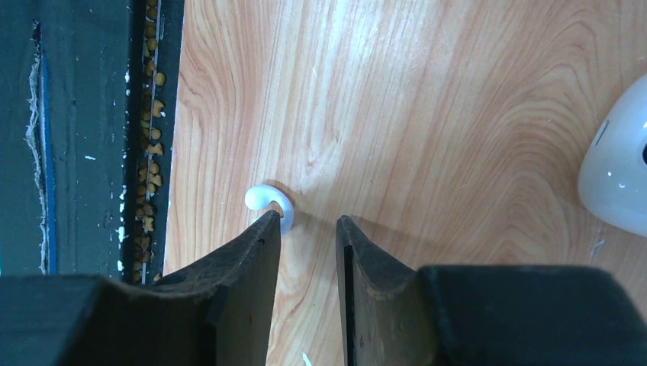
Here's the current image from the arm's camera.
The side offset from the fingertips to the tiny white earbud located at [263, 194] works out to 2.2 centimetres left.
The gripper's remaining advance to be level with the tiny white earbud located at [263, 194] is 1.7 centimetres.
